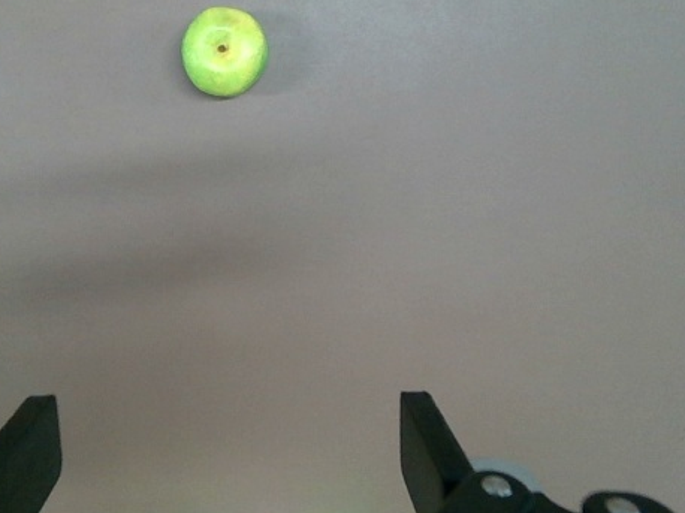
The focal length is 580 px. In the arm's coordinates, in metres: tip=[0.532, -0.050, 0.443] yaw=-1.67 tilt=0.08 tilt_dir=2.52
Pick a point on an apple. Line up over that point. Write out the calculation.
Apple: pixel (223, 51)
Where the gripper would land: (271, 170)
Gap right in the picture ≈ -0.041 m
Gap up in the picture ≈ 0.117 m
Picture right, in the arm's axes = (cos(yaw), sin(yaw)) = (cos(-1.67), sin(-1.67)) = (-0.099, -0.995)
Picture up, in the arm's axes = (-sin(yaw), cos(yaw)) = (0.995, -0.099)
Move = gap right × picture right + gap up × picture up = -0.041 × (-0.099, -0.995) + 0.117 × (0.995, -0.099) = (0.120, 0.029) m
Goal = tip + move = (0.532, -0.050) + (0.120, 0.029) = (0.652, -0.021) m
Distance to move = √(0.120² + 0.029²) = 0.123 m
Lined up already (within 0.02 m)? 0.123 ≥ 0.02, so no
